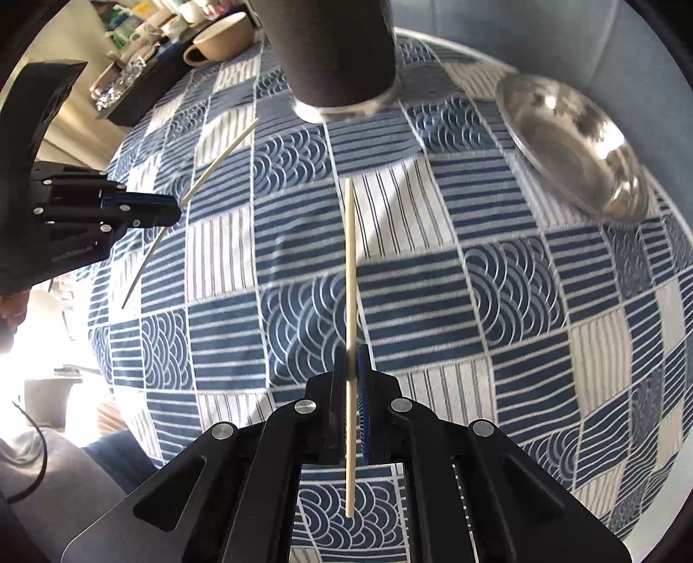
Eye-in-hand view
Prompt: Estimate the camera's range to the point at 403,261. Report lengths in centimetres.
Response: 17.4 centimetres.

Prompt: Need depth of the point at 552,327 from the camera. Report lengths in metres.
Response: 0.145 metres.

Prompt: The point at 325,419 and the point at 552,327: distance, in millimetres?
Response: 167 millimetres.

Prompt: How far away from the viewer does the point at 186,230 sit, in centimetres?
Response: 21.8 centimetres.

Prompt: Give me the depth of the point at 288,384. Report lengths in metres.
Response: 0.171 metres.

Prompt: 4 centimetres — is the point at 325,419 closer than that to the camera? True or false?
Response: False.

